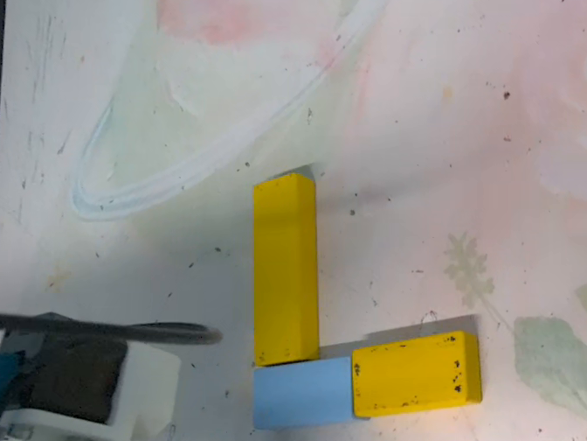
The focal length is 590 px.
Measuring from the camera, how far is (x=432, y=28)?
0.317 meters

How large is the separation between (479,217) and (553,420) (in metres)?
0.095

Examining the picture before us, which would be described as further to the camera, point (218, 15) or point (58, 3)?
point (58, 3)

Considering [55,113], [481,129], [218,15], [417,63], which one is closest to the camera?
[481,129]

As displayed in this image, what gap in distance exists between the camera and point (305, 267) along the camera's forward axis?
319 mm

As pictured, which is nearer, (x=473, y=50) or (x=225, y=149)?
(x=473, y=50)

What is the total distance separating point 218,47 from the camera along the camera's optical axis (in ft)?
1.388

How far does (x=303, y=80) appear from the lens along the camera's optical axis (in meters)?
0.368

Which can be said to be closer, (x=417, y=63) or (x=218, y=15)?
(x=417, y=63)

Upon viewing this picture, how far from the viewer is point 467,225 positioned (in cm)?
27.3

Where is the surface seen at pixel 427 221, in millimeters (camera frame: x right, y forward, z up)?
(63, 289, 1)

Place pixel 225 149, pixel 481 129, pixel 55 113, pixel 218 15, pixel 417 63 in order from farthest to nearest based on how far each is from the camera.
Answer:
pixel 55 113 → pixel 218 15 → pixel 225 149 → pixel 417 63 → pixel 481 129

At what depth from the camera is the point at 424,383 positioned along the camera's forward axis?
250 millimetres

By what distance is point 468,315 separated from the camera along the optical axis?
0.260 metres

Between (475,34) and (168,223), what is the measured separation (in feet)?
0.710

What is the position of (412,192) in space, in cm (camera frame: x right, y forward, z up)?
(5.8, 29.9, 1.4)

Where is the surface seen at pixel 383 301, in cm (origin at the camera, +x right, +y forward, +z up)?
(4.3, 29.4, -3.6)

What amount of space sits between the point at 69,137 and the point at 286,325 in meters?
0.257

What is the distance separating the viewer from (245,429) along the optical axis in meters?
0.334

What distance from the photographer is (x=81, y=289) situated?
0.458 m

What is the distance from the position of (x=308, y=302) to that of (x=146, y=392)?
104 mm

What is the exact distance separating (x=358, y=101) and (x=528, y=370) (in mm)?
166

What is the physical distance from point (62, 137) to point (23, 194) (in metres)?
0.052
